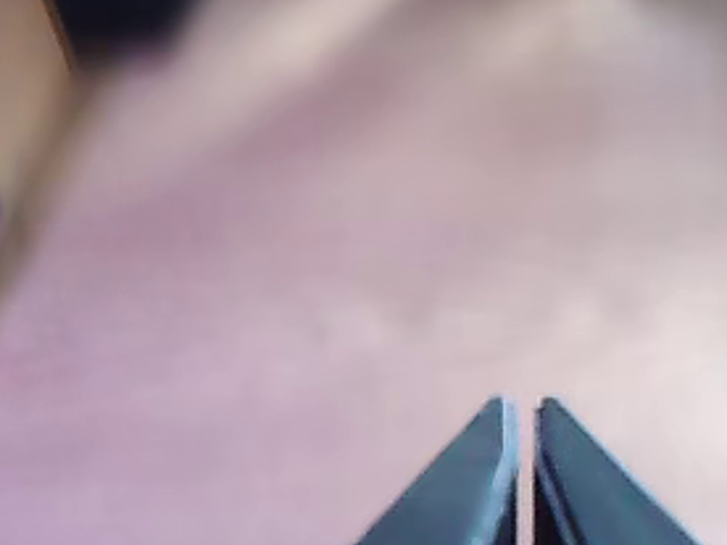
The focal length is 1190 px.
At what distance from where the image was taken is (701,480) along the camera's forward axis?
32.5 centimetres

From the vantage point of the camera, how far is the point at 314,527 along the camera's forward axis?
33.7cm

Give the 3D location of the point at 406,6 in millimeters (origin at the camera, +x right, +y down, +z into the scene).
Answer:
(19, -119, 531)

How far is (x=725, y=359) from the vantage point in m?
0.355

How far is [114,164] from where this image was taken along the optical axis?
47.1 centimetres

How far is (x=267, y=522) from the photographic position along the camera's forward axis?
1.120ft

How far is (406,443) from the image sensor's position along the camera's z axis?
13.87 inches

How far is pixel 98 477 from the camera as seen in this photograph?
1.190 feet

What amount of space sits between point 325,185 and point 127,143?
0.086 m

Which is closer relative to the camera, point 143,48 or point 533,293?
point 533,293

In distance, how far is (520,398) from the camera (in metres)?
0.358

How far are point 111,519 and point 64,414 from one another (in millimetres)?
46

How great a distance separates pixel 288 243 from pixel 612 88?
144mm

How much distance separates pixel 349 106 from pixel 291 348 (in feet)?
0.428

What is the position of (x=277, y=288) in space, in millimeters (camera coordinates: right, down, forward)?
(-28, 5, 409)

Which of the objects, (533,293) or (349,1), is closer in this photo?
(533,293)

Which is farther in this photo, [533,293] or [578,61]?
[578,61]

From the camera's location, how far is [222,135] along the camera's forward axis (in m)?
0.475

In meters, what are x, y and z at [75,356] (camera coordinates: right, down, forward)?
(-0.091, 0.026, 0.401)

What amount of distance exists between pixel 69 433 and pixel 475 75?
214 millimetres

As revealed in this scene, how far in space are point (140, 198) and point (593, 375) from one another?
0.615 feet
